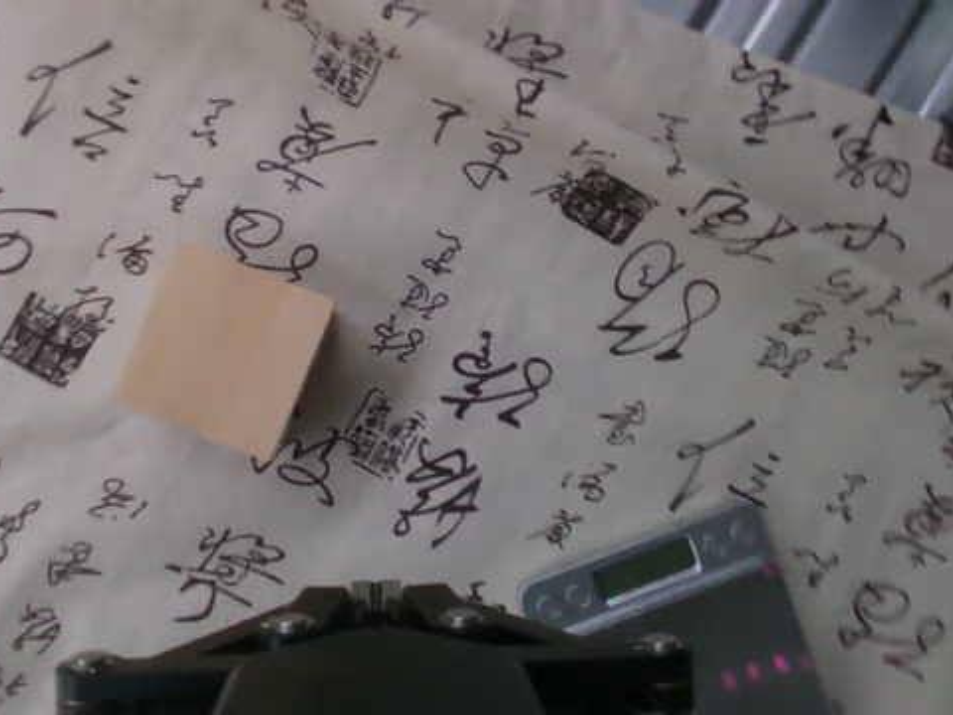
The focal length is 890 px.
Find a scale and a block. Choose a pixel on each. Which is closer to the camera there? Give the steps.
Scale: at (670, 576), depth ≈ 35.2 cm
Block: at (225, 356), depth ≈ 31.4 cm
Compare the depths: 31.4 < 35.2
Closer: block
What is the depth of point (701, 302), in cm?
37.1
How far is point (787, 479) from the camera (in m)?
0.36
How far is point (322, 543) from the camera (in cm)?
36.4
